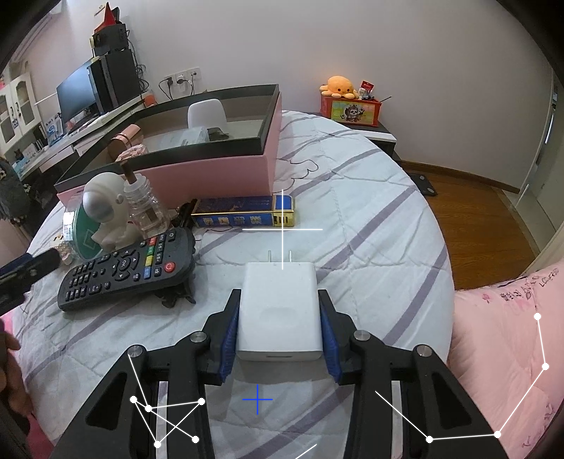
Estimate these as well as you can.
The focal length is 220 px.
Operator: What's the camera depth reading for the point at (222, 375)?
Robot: ~65 millimeters
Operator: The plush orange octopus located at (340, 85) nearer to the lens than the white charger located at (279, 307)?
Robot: No
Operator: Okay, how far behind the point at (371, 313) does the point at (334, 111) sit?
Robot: ~904 millimeters
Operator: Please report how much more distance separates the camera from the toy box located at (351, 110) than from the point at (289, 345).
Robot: ~917 millimeters
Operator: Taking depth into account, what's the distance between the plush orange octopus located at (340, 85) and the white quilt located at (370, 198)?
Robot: ~1100 millimeters
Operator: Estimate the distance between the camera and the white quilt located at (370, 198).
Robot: ~176 millimeters
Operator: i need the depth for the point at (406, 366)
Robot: ~60 millimeters
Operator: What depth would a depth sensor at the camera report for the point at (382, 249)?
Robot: ~141 millimeters
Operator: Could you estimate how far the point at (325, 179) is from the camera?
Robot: ~195 millimeters
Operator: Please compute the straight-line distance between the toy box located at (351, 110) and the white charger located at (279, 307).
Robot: ~1250 millimeters
